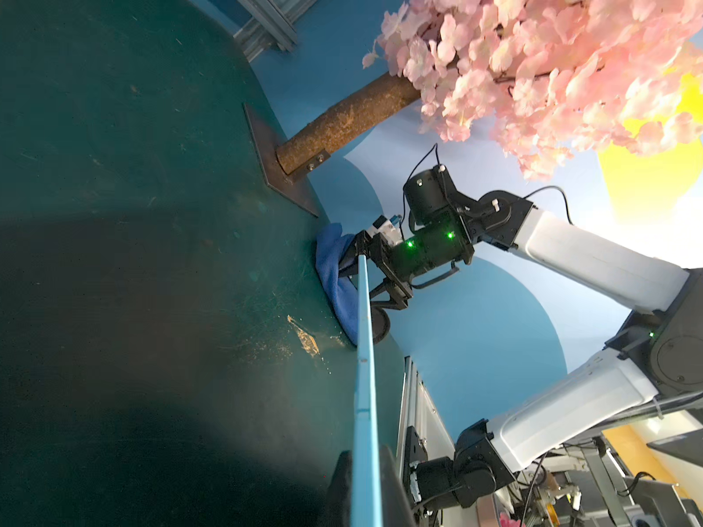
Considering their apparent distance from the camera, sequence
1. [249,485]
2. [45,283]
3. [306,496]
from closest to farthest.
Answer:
[45,283], [249,485], [306,496]

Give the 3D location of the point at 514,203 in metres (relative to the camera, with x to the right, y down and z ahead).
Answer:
(0.206, -0.070, 0.369)

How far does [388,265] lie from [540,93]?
0.895 feet

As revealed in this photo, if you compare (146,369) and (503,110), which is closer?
(146,369)

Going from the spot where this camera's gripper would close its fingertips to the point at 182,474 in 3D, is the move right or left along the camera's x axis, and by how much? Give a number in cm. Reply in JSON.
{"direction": "left", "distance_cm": 10.8}

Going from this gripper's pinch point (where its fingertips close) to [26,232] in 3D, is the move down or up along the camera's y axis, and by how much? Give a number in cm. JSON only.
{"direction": "up", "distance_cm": 7.3}

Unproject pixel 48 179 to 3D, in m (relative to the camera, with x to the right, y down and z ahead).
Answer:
(-0.181, -0.047, 0.187)

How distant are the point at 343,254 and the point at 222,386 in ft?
0.927

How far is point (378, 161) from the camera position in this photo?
1.991 ft

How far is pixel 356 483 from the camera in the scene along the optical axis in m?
0.066

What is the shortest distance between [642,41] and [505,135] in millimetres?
156

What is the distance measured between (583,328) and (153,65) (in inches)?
32.08

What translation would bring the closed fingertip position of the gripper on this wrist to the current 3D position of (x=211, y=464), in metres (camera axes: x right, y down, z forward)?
(-0.098, 0.070, 0.102)

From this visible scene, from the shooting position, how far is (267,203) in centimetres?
40.6

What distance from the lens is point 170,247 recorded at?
9.52 inches

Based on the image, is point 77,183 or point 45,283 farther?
point 77,183

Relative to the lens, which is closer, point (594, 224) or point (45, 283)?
point (45, 283)

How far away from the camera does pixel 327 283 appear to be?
448mm

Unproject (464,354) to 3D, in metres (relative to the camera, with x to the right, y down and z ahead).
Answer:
(0.264, 0.201, 0.667)

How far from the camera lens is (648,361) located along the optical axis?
30.6 cm

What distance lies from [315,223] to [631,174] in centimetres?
58.1

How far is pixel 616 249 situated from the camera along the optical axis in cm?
33.7

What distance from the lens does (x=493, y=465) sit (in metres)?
0.376

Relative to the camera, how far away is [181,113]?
1.072 feet

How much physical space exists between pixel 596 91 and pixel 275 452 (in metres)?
0.502

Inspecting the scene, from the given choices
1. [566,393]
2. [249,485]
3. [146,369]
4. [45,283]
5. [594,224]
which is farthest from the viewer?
[594,224]

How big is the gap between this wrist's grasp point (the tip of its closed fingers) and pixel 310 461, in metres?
0.222
